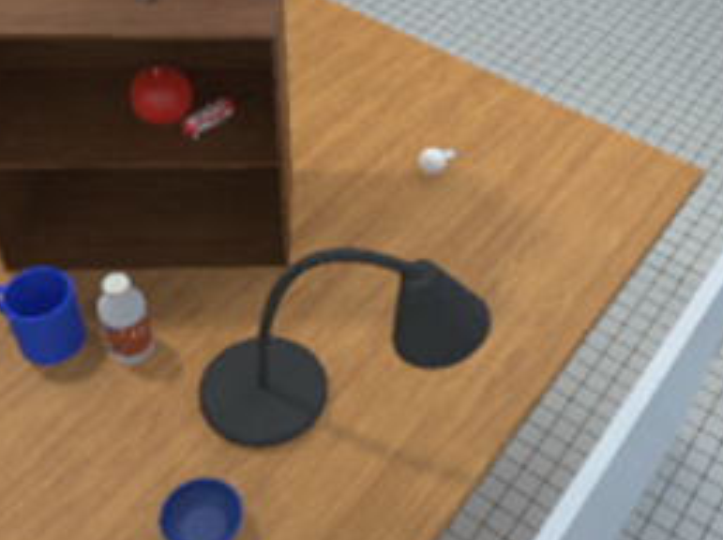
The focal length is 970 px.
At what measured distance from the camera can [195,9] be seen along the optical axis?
109.3 centimetres

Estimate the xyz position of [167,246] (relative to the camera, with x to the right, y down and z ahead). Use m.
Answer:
(-0.271, -0.035, 1.373)

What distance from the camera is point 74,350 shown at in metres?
1.253

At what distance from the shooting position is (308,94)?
1.610m

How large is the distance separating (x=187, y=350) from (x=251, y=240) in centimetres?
19.8

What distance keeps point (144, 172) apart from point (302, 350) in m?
0.418

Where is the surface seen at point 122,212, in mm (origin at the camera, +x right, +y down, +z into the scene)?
(-344, -85, 1414)

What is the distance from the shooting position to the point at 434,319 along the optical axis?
3.297 ft

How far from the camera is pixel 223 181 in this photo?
146.0cm

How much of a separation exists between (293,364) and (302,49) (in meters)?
0.685

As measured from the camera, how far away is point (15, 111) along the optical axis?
1264 mm

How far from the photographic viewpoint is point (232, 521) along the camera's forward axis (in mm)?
1100

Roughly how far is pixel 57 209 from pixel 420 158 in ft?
1.759

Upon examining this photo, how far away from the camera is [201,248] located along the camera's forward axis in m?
1.370

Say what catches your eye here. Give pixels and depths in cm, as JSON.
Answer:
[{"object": "mug", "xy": [37, 299], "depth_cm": 126.8}, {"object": "bowl", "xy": [201, 516], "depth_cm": 111.0}, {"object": "bottle", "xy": [125, 322], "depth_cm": 118.7}]
